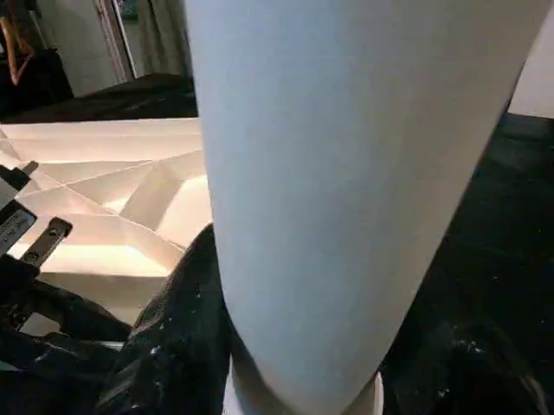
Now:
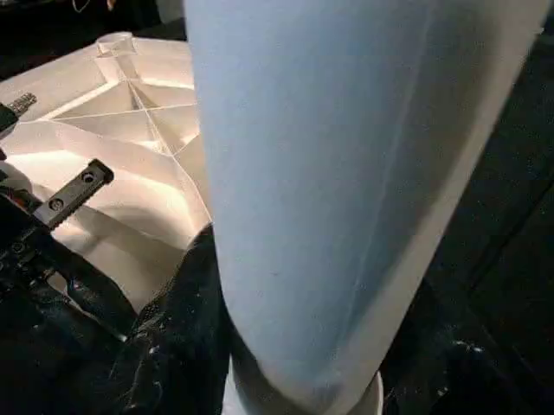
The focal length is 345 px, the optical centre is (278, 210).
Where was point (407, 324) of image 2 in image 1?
on the gripper
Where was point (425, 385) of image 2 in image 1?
on the gripper
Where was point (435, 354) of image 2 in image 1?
on the gripper
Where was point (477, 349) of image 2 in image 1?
on the gripper
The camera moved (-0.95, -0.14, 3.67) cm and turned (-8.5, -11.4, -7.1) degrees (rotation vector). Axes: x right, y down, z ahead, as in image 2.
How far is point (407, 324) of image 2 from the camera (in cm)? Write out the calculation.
In image 1: it moves with the camera, so can't triangulate
Depth ≈ 7.3 cm
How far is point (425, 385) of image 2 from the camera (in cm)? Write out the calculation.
In image 1: it moves with the camera, so can't triangulate
Depth ≈ 6.7 cm
